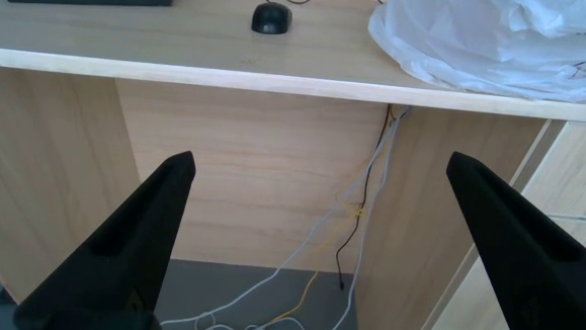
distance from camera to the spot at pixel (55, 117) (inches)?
23.9 in

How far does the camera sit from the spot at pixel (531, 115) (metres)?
0.329 m

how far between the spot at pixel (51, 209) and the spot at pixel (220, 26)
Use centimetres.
49.3 cm

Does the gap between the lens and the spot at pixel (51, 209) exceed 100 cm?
no

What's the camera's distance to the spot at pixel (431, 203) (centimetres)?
58.7 cm

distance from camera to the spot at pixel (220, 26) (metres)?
0.434 m

